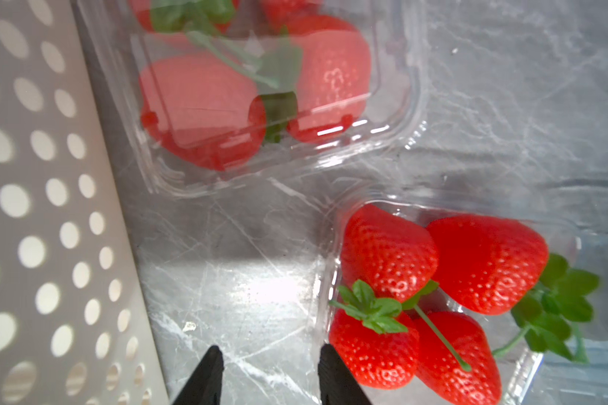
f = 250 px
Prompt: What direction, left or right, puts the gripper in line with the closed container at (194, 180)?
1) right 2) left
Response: 2

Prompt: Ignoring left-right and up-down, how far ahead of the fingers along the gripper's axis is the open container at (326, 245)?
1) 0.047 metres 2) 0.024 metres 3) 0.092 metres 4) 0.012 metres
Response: 1

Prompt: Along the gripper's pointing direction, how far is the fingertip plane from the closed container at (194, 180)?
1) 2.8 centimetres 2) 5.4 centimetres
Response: 2

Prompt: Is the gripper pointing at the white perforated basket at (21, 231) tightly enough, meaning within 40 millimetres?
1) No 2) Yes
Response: 1

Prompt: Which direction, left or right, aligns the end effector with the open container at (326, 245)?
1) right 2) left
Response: 1

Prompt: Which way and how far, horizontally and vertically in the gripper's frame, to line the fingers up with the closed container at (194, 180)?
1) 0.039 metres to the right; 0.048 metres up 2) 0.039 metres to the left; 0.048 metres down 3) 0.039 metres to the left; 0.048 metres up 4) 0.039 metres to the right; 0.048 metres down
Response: 3

